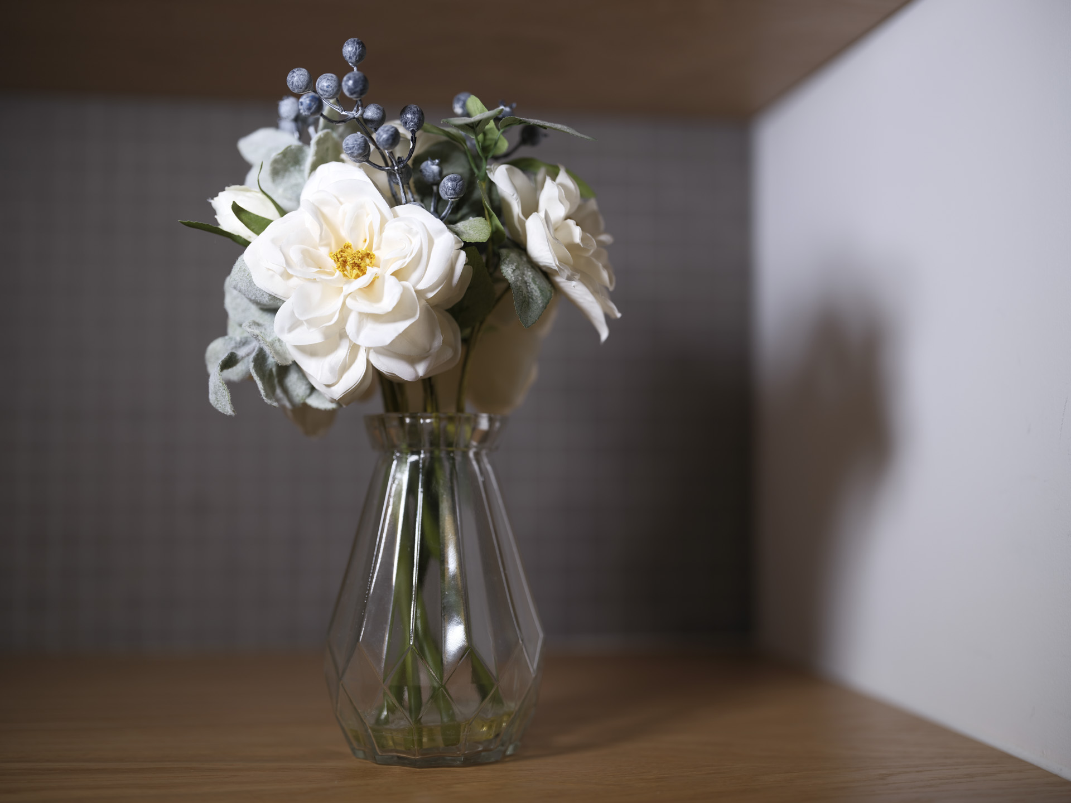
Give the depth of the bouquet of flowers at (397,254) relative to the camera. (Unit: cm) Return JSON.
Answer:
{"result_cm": 49.0}
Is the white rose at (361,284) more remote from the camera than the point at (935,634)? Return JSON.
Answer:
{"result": false}
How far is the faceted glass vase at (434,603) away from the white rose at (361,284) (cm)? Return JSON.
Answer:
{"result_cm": 13.3}
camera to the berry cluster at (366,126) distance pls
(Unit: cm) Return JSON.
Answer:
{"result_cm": 52.9}
